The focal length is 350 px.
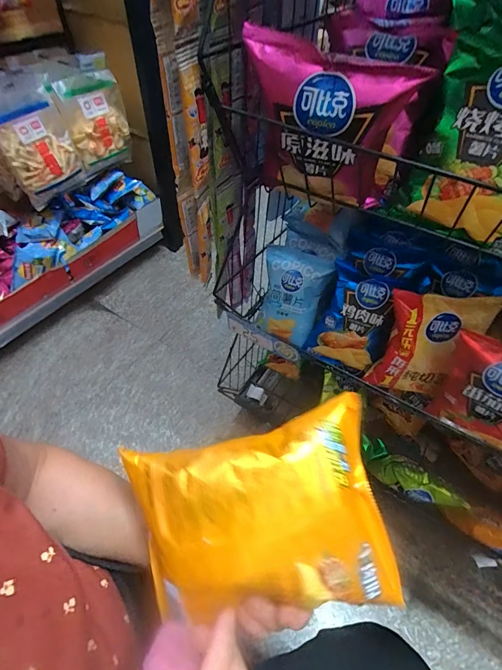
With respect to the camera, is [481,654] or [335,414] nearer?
[335,414]

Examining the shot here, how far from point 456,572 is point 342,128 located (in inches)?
36.23

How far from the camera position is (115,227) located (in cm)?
119.5

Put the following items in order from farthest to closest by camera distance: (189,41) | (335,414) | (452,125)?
(452,125) > (189,41) > (335,414)

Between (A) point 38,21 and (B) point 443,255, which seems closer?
(B) point 443,255

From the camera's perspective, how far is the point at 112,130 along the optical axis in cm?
107.9

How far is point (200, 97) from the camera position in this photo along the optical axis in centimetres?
35.1

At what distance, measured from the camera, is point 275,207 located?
1.982 ft

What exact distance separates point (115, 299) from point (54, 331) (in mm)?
226

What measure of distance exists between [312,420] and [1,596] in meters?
0.21

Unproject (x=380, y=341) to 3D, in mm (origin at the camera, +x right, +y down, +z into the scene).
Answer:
(223, 12, 610)

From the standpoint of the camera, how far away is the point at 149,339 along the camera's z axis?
1.16 metres

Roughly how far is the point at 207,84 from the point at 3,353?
3.613 feet

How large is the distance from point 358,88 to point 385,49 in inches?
7.08

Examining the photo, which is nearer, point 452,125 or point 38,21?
point 452,125

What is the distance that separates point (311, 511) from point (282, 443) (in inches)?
1.98

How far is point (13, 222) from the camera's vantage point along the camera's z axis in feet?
3.62

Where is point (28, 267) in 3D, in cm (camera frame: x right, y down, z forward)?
(-62.3, -18.9, 98.9)

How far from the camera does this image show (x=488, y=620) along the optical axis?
721 mm

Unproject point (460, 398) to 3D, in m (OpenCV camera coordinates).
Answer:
(0.306, 0.092, 0.516)

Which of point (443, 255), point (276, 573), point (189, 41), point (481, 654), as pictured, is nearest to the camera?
point (276, 573)

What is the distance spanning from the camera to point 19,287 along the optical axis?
996 mm

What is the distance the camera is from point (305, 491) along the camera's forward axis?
25.5 centimetres
